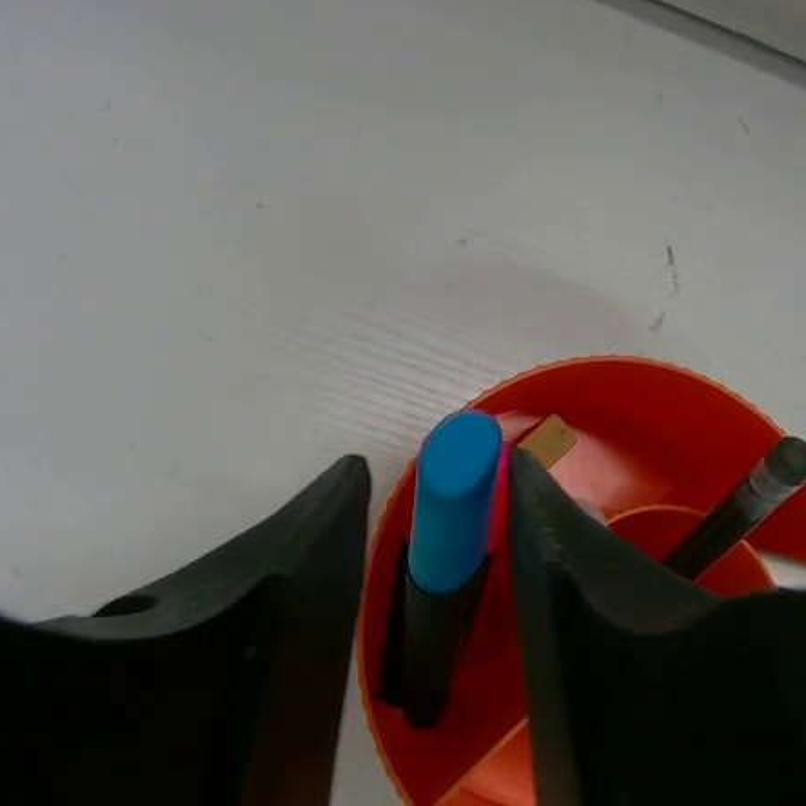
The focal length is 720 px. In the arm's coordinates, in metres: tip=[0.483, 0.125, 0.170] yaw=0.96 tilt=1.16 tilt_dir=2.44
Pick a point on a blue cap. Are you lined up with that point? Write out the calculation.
Blue cap: at (461, 451)
Spot straight below the gripper: (424, 481)
Error right in the picture ≈ 0.010 m
Error up in the picture ≈ 0.008 m
Picture right, in the arm's axes = (cos(yaw), sin(yaw)) = (cos(0.96), sin(0.96)) = (0.574, 0.819)
Picture up, in the arm's axes = (-sin(yaw), cos(yaw)) = (-0.819, 0.574)
Move = error right × picture right + error up × picture up = 0.010 × (0.574, 0.819) + 0.008 × (-0.819, 0.574) = (-0.001, 0.013) m
Target = tip + move = (0.483, 0.125) + (-0.001, 0.013) = (0.482, 0.138) m
Length of the move = √((-0.001)² + 0.013²) = 0.013 m
Lined up (within 0.02 m)? 0.013 < 0.02, so yes
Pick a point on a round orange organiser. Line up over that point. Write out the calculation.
Round orange organiser: at (667, 438)
Spot straight below the gripper: (424, 481)
Error right in the picture ≈ 0.090 m
Error up in the picture ≈ 0.023 m
Picture right, in the arm's axes = (cos(yaw), sin(yaw)) = (cos(0.96), sin(0.96)) = (0.574, 0.819)
Picture up, in the arm's axes = (-sin(yaw), cos(yaw)) = (-0.819, 0.574)
Move = error right × picture right + error up × picture up = 0.090 × (0.574, 0.819) + 0.023 × (-0.819, 0.574) = (0.033, 0.087) m
Target = tip + move = (0.483, 0.125) + (0.033, 0.087) = (0.516, 0.212) m
Length of the move = √(0.033² + 0.087²) = 0.093 m
Lined up already (within 0.02 m)? 0.093 ≥ 0.02, so no
